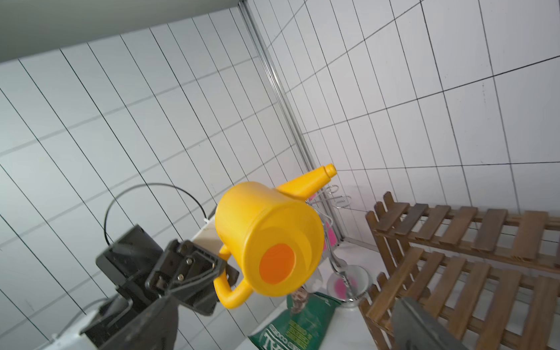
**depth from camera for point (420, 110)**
49.8 centimeters

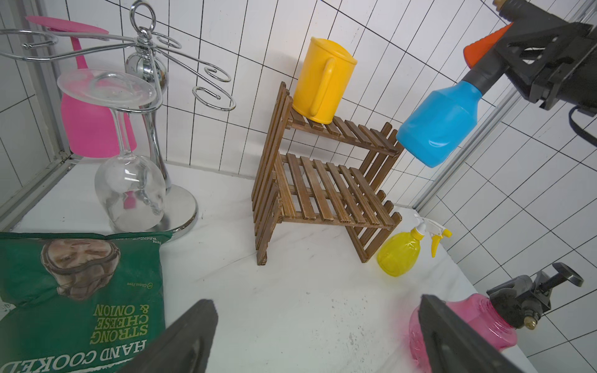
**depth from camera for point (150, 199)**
29.5 centimeters

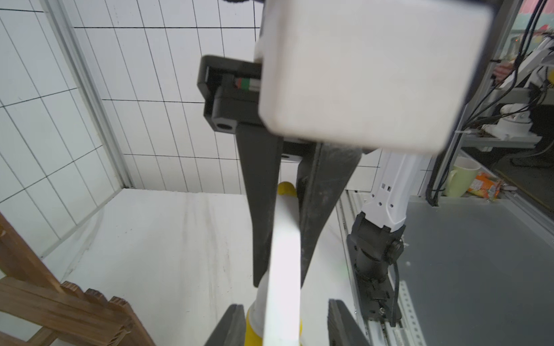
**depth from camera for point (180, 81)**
61.6 centimeters

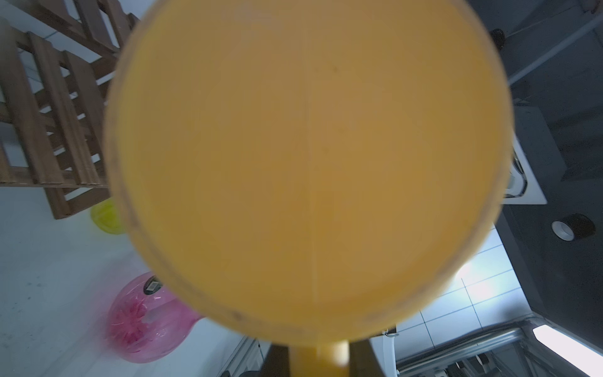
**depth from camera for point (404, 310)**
6.0 centimeters

